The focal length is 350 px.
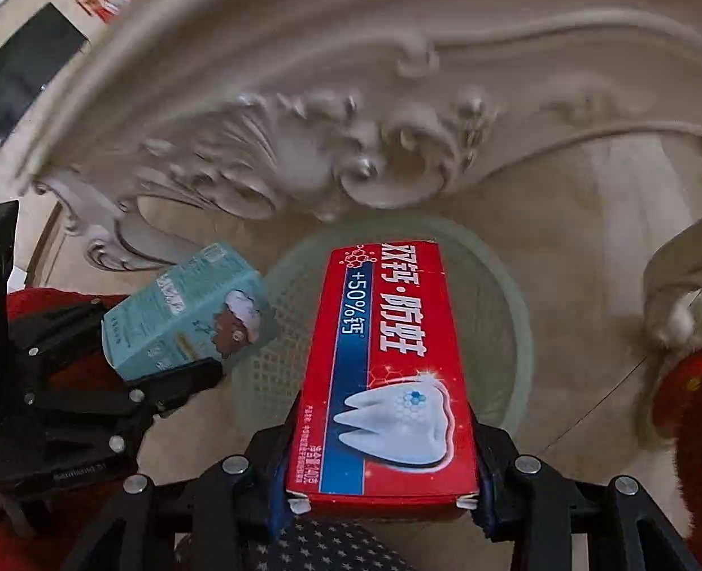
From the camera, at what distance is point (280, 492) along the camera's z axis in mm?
72

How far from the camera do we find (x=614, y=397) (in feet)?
1.115

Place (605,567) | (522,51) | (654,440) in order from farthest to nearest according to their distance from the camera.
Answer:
(654,440) > (522,51) > (605,567)

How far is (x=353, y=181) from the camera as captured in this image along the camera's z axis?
0.201 metres

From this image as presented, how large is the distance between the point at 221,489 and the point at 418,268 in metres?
0.105

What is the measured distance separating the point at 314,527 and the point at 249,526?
29.9 cm

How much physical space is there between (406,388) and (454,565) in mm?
436

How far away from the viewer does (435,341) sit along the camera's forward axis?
4.15 inches

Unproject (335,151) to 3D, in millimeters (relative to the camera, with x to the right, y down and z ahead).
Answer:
(-10, -74, 184)

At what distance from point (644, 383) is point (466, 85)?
0.448 m

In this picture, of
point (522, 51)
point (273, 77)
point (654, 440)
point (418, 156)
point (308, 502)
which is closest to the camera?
point (308, 502)

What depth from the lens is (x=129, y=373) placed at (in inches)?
5.05

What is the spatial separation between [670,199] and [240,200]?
0.594 meters

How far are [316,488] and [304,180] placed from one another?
0.177 meters

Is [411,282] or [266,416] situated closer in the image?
[411,282]

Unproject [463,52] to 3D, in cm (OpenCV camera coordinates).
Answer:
(4.3, -9.7, 11.4)

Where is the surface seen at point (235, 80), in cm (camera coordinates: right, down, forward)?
(-5.7, -9.8, 13.8)

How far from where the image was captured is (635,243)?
36.9 centimetres

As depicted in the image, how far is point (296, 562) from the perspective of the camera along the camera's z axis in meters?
0.215

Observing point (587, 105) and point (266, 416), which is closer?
point (587, 105)

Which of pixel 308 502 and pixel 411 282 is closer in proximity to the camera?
pixel 308 502

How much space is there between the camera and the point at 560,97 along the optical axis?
0.123 metres

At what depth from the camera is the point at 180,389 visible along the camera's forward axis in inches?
5.37
